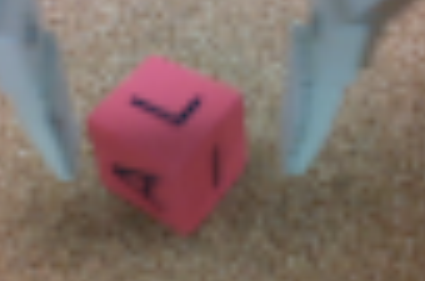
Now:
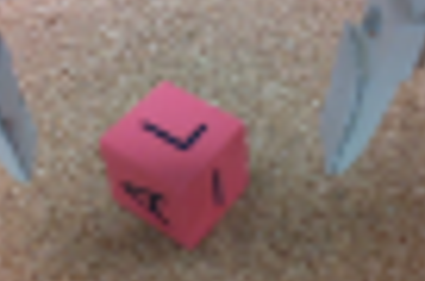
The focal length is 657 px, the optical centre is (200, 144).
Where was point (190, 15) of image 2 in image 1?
out of view
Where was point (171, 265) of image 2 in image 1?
[162, 254]
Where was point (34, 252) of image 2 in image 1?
[14, 238]
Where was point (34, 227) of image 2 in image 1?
[15, 211]
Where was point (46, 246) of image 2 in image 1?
[28, 231]
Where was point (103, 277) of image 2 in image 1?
[87, 266]
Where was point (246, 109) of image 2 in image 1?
[246, 89]
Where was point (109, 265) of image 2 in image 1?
[94, 253]
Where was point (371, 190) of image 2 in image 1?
[377, 177]
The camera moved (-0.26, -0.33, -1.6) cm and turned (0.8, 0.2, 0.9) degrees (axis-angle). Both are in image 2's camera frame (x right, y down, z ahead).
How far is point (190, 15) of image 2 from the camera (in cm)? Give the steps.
In image 1: out of view, so can't triangulate
Depth ≈ 29.1 cm
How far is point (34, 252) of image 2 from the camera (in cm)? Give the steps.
In image 1: (14, 238)
Lens distortion: small
Corrected for the turn = (14, 238) rotated by (-0.8, -0.2, -0.9) degrees = (13, 250)
Parallax in x = 13 − 34 = -21 px
Pixels from centre = 13 − 200 = -187 px
Depth = (focal length × move right − pixels from centre × move ahead) / parallax = (657 × (-0.26) − (-187) × (-1.6)) / (-21) = (-170.82 − 299.2) / (-21) = -470.02 / (-21) = 22.4 cm
